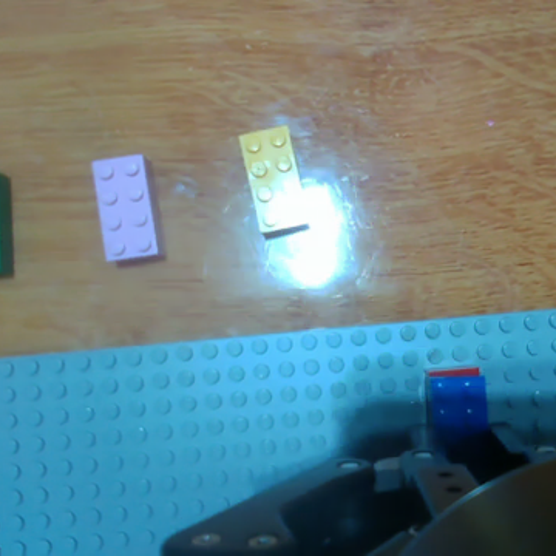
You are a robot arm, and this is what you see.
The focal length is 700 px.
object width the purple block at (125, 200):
1.8 centimeters.
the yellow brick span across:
1.5 centimeters.
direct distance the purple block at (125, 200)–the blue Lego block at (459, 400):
11.9 centimeters.
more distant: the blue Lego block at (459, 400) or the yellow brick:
The yellow brick.
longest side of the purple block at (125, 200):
3.2 centimeters.
